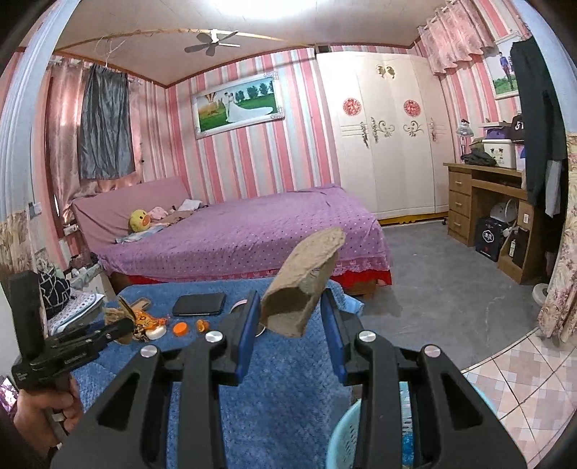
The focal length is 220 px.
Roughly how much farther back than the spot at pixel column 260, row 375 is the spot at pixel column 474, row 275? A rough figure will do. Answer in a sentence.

That's about 83 centimetres.

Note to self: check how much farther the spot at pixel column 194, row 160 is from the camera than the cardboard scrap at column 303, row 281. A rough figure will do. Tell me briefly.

Something like 288 centimetres.

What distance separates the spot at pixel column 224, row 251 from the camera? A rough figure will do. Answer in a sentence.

It's about 120 centimetres away.

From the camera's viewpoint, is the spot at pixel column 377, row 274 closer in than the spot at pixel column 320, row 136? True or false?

True

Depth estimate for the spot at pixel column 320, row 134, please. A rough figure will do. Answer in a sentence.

The spot at pixel column 320, row 134 sits about 276 centimetres away.

